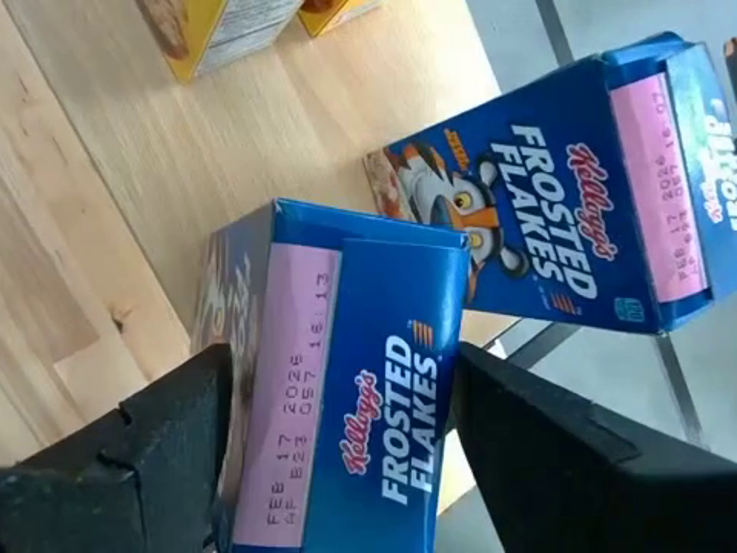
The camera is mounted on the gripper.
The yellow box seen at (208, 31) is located 11.3 centimeters from the end effector's fingertips.
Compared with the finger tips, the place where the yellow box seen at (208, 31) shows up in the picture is higher.
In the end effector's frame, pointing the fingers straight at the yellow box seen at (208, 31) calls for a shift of 3.9 centimeters left and 7.3 centimeters up.
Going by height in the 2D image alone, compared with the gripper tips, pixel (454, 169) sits higher.
